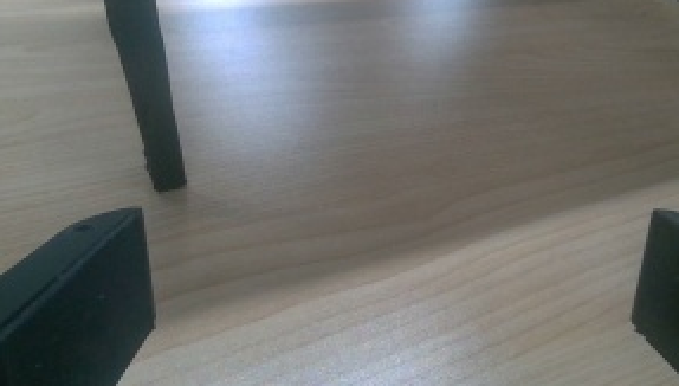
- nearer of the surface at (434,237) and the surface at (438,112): the surface at (434,237)
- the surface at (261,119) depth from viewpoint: 10 inches
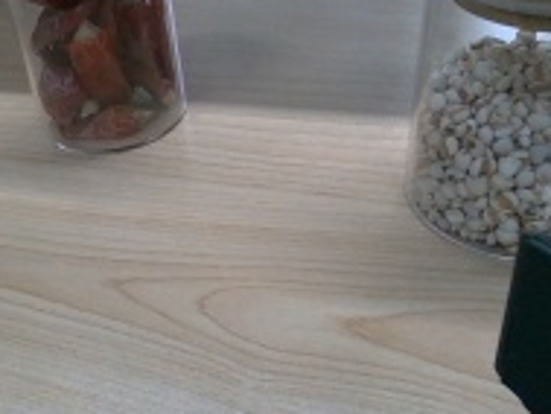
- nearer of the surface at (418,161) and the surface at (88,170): the surface at (418,161)
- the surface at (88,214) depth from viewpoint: 9 inches
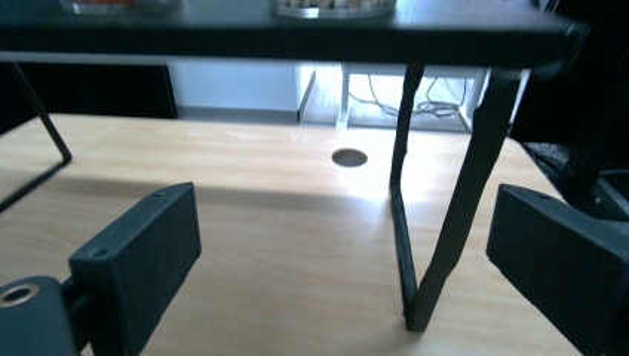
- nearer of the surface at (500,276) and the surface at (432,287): the surface at (432,287)
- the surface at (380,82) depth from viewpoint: 100 inches
